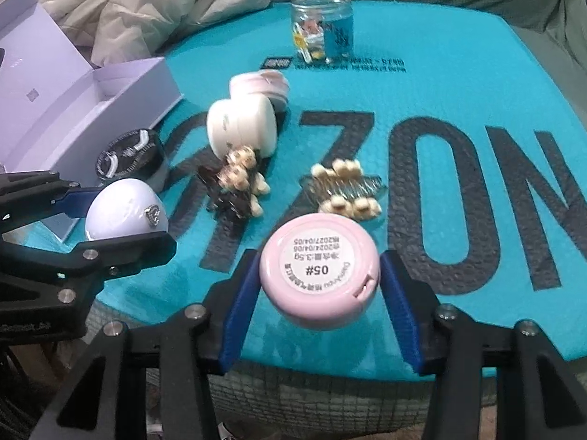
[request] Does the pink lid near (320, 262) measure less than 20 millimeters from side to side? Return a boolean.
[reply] False
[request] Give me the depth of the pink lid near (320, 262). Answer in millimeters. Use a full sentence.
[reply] The depth of the pink lid near (320, 262) is 100 millimeters.
